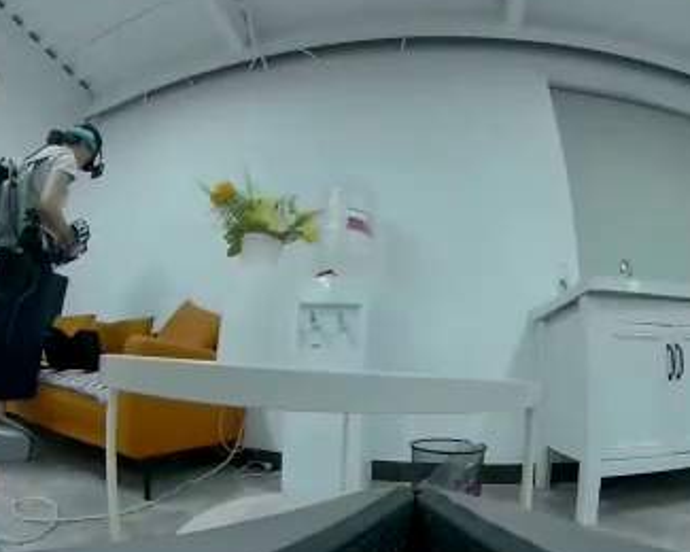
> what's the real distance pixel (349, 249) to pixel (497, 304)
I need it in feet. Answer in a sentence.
The segment joining pixel (349, 249) and pixel (497, 304) has a length of 2.4ft.
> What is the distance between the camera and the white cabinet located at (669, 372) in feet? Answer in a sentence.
As far as I can tell, the white cabinet located at (669, 372) is 2.3ft from the camera.
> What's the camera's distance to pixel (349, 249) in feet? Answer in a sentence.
From the lens, pixel (349, 249) is about 4.5ft away.
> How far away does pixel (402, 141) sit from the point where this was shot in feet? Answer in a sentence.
Pixel (402, 141) has a depth from the camera of 6.0ft.
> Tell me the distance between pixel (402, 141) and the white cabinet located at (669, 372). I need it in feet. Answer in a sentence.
As the crow flies, pixel (402, 141) to the white cabinet located at (669, 372) is 5.7ft.
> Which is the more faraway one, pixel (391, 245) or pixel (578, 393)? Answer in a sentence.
Of pixel (391, 245) and pixel (578, 393), the more distant from the viewpoint is pixel (391, 245).
